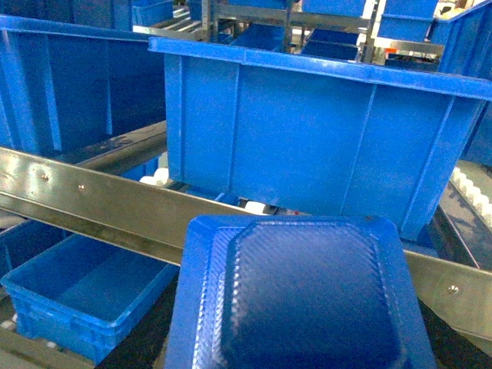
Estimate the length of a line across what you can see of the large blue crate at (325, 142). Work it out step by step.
True size: about 31.6 cm
Endpoints: (167, 122), (455, 160)
Size in the image = sqrt((455 - 167)^2 + (160 - 122)^2) = 290 px
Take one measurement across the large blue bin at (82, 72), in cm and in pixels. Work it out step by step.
True size: about 15.8 cm
Endpoints: (82, 27), (82, 146)
Size in the image = 146 - 27 = 119 px
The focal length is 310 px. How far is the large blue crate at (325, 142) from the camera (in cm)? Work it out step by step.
Depth = focal length * true size / size in the image = 310 * 31.6 / 290 = 33.8 cm
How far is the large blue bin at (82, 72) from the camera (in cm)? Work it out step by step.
Depth = focal length * true size / size in the image = 310 * 15.8 / 119 = 41.2 cm
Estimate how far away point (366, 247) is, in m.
0.069
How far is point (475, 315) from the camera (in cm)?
29.2
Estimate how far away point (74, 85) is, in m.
0.408
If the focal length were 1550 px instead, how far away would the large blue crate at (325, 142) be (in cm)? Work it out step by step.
Depth = focal length * true size / size in the image = 1550 * 31.6 / 290 = 168.9 cm
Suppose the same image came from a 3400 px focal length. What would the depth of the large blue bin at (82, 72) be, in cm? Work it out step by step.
Depth = focal length * true size / size in the image = 3400 * 15.8 / 119 = 451.4 cm
